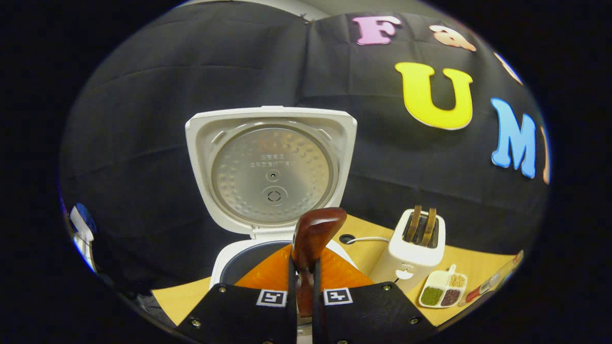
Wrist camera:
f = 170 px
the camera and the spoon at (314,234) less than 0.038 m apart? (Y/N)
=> N
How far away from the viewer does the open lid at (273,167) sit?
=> Approximately 0.225 m
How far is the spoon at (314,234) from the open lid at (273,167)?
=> Approximately 0.152 m
